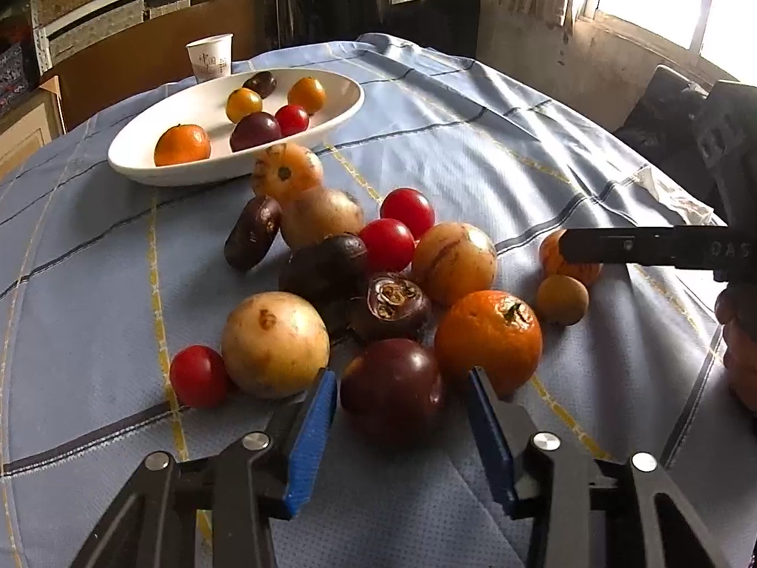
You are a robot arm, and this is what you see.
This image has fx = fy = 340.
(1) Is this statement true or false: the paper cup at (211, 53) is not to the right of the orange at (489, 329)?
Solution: true
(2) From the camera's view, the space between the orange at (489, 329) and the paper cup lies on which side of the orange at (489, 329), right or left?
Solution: left
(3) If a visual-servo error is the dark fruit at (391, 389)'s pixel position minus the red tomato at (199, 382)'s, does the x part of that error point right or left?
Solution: right
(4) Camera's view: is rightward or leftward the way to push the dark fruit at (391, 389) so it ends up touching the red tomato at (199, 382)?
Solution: leftward
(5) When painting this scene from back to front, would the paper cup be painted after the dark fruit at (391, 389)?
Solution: no
